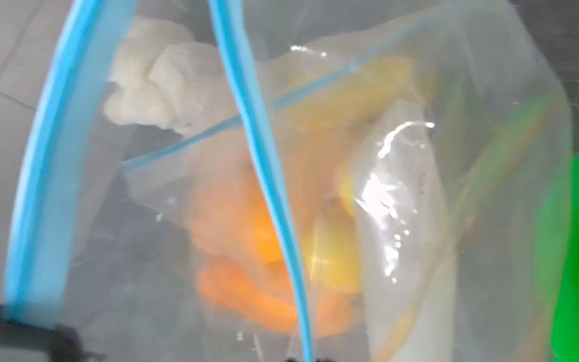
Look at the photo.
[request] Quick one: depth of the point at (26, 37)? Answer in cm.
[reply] 63.1
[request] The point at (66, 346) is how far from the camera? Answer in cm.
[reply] 10.1
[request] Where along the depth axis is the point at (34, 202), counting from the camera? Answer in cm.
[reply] 9.7
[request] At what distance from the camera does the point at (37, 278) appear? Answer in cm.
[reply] 10.2
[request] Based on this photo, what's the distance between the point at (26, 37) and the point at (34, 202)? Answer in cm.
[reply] 65.2
